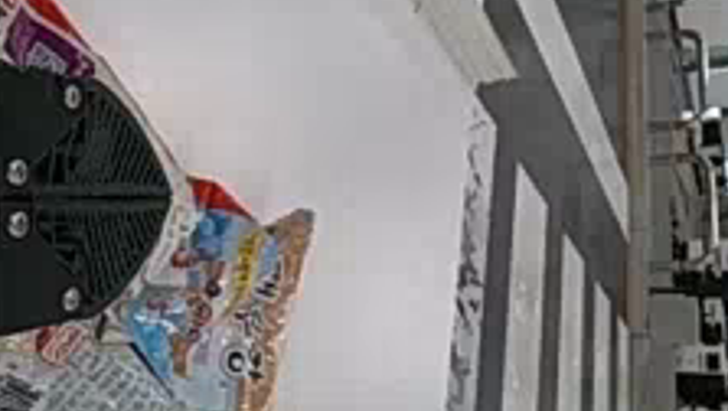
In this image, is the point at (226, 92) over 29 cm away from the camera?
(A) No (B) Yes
(B) Yes

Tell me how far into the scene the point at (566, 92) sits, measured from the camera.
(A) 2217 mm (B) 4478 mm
(B) 4478 mm

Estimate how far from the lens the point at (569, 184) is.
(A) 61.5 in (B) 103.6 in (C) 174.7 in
(C) 174.7 in

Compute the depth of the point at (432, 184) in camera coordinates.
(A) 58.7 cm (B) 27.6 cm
(A) 58.7 cm

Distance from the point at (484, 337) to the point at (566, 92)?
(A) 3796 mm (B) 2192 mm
(B) 2192 mm

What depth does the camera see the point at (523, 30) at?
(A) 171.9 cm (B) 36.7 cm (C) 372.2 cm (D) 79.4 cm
(C) 372.2 cm

